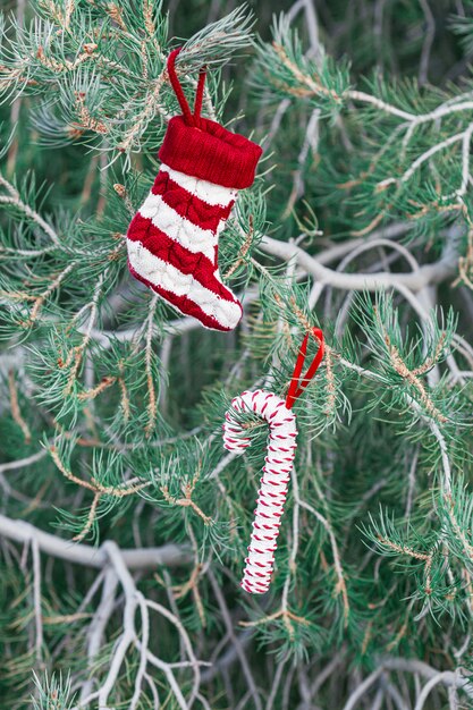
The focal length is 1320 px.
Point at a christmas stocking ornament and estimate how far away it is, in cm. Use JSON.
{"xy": [191, 212], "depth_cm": 78.3}
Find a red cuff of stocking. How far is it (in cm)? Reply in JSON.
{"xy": [210, 152], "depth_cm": 76.9}
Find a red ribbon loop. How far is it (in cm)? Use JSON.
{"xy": [300, 364], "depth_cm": 80.8}
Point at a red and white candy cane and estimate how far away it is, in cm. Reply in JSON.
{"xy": [271, 466], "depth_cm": 81.7}
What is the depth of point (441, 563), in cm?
82.5
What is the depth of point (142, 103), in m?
0.777
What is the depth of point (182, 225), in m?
0.786
